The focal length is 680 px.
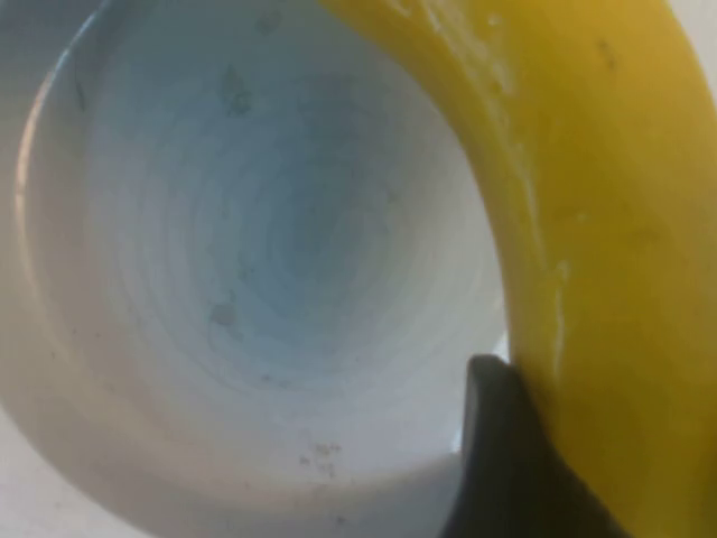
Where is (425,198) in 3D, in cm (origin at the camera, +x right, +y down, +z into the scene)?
(1.9, -2.4, 18.9)

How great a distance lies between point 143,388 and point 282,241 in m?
0.061

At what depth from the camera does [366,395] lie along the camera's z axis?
205mm

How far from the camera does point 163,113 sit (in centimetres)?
18.0

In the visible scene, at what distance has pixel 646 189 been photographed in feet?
0.340

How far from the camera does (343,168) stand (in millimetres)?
186

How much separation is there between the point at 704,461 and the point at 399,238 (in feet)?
0.337

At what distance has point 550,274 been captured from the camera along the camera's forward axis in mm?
111

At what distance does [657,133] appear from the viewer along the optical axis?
0.103 m

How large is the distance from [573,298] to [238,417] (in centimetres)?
12.5

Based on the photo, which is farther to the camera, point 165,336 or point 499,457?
point 165,336

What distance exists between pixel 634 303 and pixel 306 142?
0.105 m

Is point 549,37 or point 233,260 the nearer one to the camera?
point 549,37

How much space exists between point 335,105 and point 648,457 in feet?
0.382

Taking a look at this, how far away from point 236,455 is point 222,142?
0.309 ft

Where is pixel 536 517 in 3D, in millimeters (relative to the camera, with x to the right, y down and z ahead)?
(18, 23, 68)

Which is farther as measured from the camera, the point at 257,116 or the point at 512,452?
the point at 257,116

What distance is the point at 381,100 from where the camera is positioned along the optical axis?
0.595 feet

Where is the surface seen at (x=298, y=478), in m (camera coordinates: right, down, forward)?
(-0.018, 0.060, 0.211)

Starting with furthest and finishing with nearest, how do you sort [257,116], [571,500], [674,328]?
[257,116], [674,328], [571,500]

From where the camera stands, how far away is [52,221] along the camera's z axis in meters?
0.186

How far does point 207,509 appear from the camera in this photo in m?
0.211

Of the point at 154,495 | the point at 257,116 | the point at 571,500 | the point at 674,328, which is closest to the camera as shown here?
the point at 571,500
